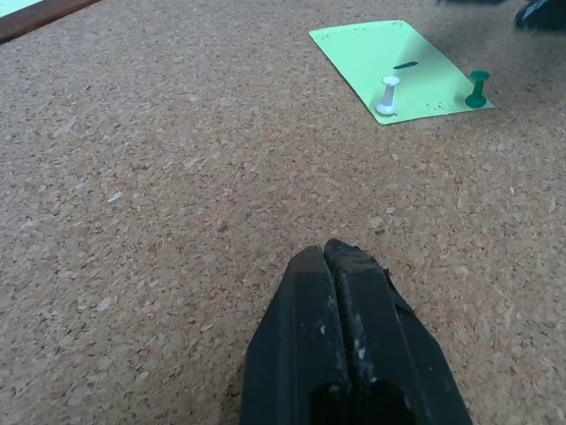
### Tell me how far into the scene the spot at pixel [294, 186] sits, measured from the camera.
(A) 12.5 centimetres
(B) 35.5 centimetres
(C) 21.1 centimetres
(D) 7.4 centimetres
(A) 12.5 centimetres

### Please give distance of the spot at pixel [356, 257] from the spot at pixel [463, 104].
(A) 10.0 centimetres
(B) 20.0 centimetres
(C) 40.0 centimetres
(A) 10.0 centimetres

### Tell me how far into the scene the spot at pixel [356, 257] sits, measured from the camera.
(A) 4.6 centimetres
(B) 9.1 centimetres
(B) 9.1 centimetres

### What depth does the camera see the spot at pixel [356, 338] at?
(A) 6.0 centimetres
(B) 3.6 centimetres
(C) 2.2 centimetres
(A) 6.0 centimetres

